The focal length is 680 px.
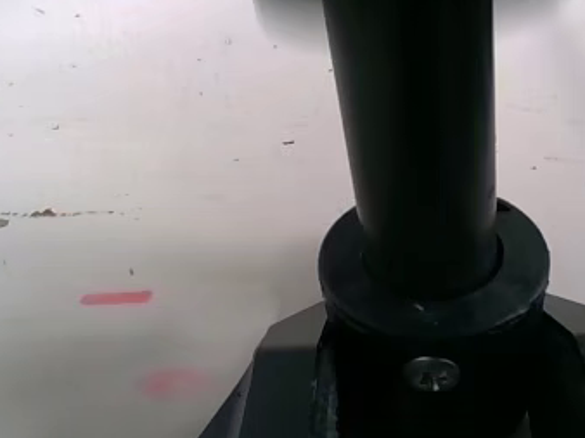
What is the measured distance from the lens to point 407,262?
7.5 cm

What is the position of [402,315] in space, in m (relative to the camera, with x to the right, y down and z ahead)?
(0.012, 0.011, 0.076)

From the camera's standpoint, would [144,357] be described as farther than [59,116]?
No

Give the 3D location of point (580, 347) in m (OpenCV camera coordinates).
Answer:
(0.031, 0.014, 0.071)

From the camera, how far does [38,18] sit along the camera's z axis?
18.6cm

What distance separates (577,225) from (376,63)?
0.079m

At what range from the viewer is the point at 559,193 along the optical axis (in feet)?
0.431

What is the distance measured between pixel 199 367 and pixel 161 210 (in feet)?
0.124

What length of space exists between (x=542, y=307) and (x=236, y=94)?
0.099 metres

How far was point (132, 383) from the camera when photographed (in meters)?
0.103

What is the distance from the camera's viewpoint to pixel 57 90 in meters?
0.162

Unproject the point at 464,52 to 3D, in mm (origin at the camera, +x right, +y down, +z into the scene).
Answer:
(15, -15, 60)

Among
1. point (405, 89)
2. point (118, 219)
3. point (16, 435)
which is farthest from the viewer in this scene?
point (118, 219)

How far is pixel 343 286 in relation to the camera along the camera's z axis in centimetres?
8.0

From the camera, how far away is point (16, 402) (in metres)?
0.102

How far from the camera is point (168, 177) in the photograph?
0.138m

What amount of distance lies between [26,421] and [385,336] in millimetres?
56

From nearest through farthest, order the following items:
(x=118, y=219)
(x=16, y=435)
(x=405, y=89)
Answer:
(x=405, y=89) < (x=16, y=435) < (x=118, y=219)

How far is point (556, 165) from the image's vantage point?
137 millimetres

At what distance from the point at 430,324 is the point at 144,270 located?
6.1 cm

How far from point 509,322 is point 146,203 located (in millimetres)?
80

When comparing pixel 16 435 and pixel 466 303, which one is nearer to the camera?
pixel 466 303

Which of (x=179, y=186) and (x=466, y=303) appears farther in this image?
(x=179, y=186)
